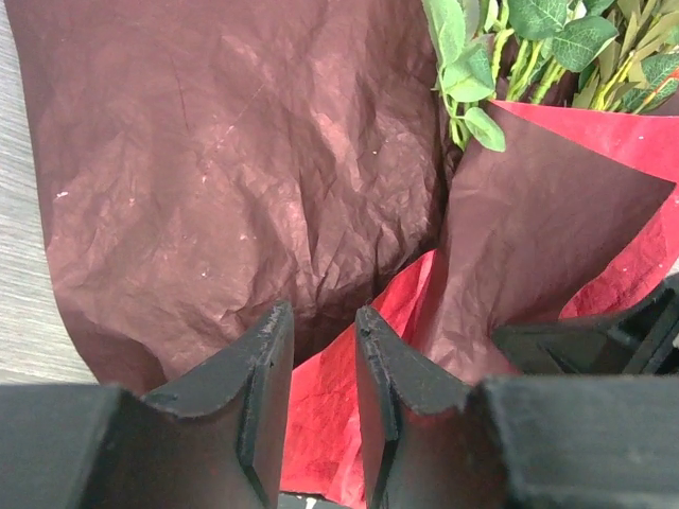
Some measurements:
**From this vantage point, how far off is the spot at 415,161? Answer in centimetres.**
About 32.3 centimetres

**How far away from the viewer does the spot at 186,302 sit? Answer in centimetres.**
About 29.1 centimetres

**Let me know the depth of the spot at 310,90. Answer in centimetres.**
About 29.9 centimetres

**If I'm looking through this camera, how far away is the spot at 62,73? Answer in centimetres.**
About 26.0 centimetres

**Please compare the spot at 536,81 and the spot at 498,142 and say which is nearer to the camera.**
The spot at 498,142

